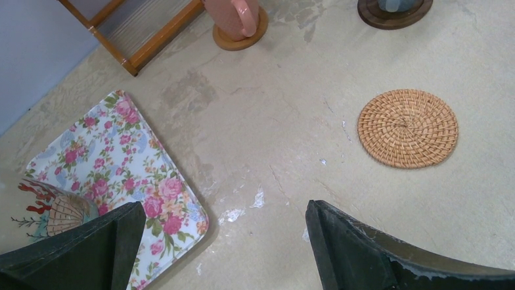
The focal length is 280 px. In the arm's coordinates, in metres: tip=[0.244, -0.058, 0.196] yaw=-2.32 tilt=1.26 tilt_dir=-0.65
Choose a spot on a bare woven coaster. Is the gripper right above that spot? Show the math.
Bare woven coaster: pixel (407, 121)
Spot straight below the gripper: (286, 248)
Offset right in the image ≈ 0.145 m
Offset up in the image ≈ 0.129 m
Image right, in the arm's axes = (cos(yaw), sin(yaw)) = (cos(-2.32), sin(-2.32)) = (-0.681, -0.732)
Image up, in the arm's axes = (-sin(yaw), cos(yaw)) = (0.732, -0.681)
Move = offset right * image right + offset up * image up = 0.145 * (-0.681, -0.732) + 0.129 * (0.732, -0.681) = (-0.004, -0.194) m
Goal = tip + move = (0.244, -0.058) + (-0.004, -0.194) = (0.240, -0.252) m
Length of the move = sqrt((-0.004)^2 + (-0.194)^2) = 0.194 m
Lined up (within 0.02 m)? 0.194 >= 0.02, so no
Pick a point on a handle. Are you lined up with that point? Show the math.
Handle: pixel (247, 19)
Spot straight below the gripper: (286, 248)
Offset right in the image ≈ -0.015 m
Offset up in the image ≈ 0.256 m
Image right, in the arm's axes = (cos(yaw), sin(yaw)) = (cos(-2.32), sin(-2.32)) = (-0.681, -0.732)
Image up, in the arm's axes = (-sin(yaw), cos(yaw)) = (0.732, -0.681)
Move = offset right * image right + offset up * image up = -0.015 * (-0.681, -0.732) + 0.256 * (0.732, -0.681) = (0.198, -0.163) m
Goal = tip + move = (0.244, -0.058) + (0.198, -0.163) = (0.442, -0.221) m
Length of the move = sqrt(0.198^2 + (-0.163)^2) = 0.256 m
Lined up (within 0.02 m)? 0.256 >= 0.02, so no
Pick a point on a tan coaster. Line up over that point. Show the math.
Tan coaster: pixel (225, 43)
Spot straight below the gripper: (286, 248)
Offset right in the image ≈ -0.070 m
Offset up in the image ≈ 0.303 m
Image right, in the arm's axes = (cos(yaw), sin(yaw)) = (cos(-2.32), sin(-2.32)) = (-0.681, -0.732)
Image up, in the arm's axes = (-sin(yaw), cos(yaw)) = (0.732, -0.681)
Move = offset right * image right + offset up * image up = -0.070 * (-0.681, -0.732) + 0.303 * (0.732, -0.681) = (0.269, -0.155) m
Goal = tip + move = (0.244, -0.058) + (0.269, -0.155) = (0.513, -0.213) m
Length of the move = sqrt(0.269^2 + (-0.155)^2) = 0.310 m
Lined up to begin with (within 0.02 m)? 0.310 >= 0.02, so no
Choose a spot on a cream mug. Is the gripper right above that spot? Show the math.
Cream mug: pixel (16, 210)
Spot straight below the gripper: (286, 248)
Offset right in the image ≈ -0.250 m
Offset up in the image ≈ 0.031 m
Image right, in the arm's axes = (cos(yaw), sin(yaw)) = (cos(-2.32), sin(-2.32)) = (-0.681, -0.732)
Image up, in the arm's axes = (-sin(yaw), cos(yaw)) = (0.732, -0.681)
Move = offset right * image right + offset up * image up = -0.250 * (-0.681, -0.732) + 0.031 * (0.732, -0.681) = (0.193, 0.162) m
Goal = tip + move = (0.244, -0.058) + (0.193, 0.162) = (0.437, 0.104) m
Length of the move = sqrt(0.193^2 + 0.162^2) = 0.252 m
Lined up (within 0.02 m)? 0.252 >= 0.02, so no
